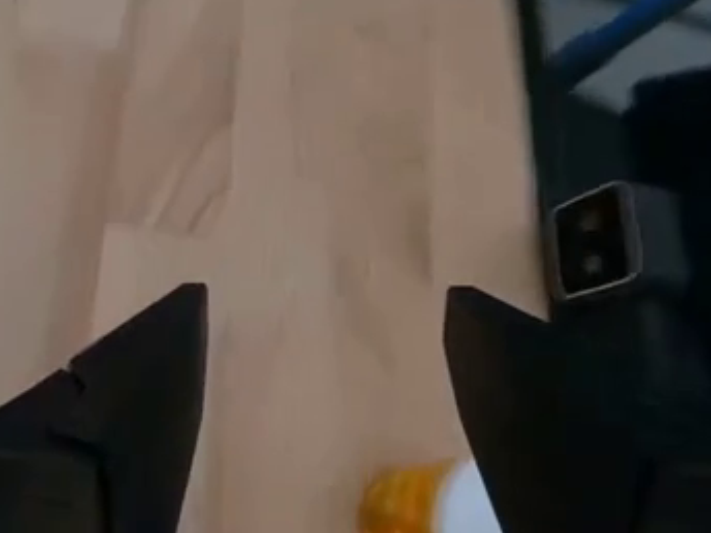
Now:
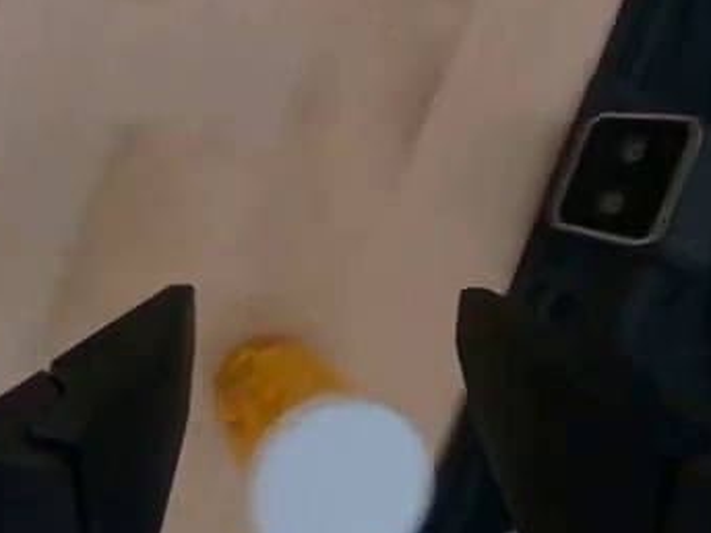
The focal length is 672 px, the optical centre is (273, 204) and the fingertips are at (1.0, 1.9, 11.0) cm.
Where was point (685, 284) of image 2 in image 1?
[674, 304]
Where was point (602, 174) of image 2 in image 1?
[578, 247]
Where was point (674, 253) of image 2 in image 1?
[656, 277]
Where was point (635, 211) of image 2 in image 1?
[611, 262]
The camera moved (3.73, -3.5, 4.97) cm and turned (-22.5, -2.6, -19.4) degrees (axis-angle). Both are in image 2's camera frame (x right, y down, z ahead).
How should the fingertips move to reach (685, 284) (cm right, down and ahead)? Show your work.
In image 1: (674, 304)
Lens distortion: small
With the camera's turn undone = (674, 304) rotated by (22.5, 2.6, 19.4) degrees = (695, 177)
Parallax in y = 177 - 284 = -107 px
Pixels from centre = 177 - 204 = -27 px
Depth = (focal length × move down - pixels from centre × move ahead) / parallax = (672 × (-3.5) - (-27) × 4.97) / (-107) = (-2352 - (-134.19)) / (-107) = -2217.81 / (-107) = 20.7 cm
Right of the camera = (x - centre x) × depth / focal length = (685 - 273) × 20.7 / 672 = 12.7 cm
Down from the camera = (y - centre y) × depth / focal length = (284 - 204) × 20.7 / 672 = 2.5 cm
Offset = (right, down, depth) - fingertips = (12.7, 2.5, 20.7) - (1.0, 1.9, 11.0) = (11.7, 0.6, 9.7) cm
Between the fingers? no
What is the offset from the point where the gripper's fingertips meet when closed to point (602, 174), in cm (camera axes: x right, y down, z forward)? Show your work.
In image 1: (578, 247)
Lens distortion: small
With the camera's turn undone = (578, 247) rotated by (22.5, 2.6, 19.4) degrees = (635, 91)
Parallax in y = 91 - 174 = -83 px
Pixels from centre = 91 - 204 = -113 px
Depth = (focal length × move down - pixels from centre × move ahead) / parallax = (672 × (-3.5) - (-113) × 4.97) / (-83) = (-2352 - (-561.61)) / (-83) = -1790.39 / (-83) = 21.6 cm
Right of the camera = (x - centre x) × depth / focal length = (602 - 273) × 21.6 / 672 = 10.6 cm
Down from the camera = (y - centre y) × depth / focal length = (174 - 204) × 21.6 / 672 = -1.0 cm
Offset = (right, down, depth) - fingertips = (10.6, -1.0, 21.6) - (1.0, 1.9, 11.0) = (9.6, -2.9, 10.6) cm
Between the fingers? no
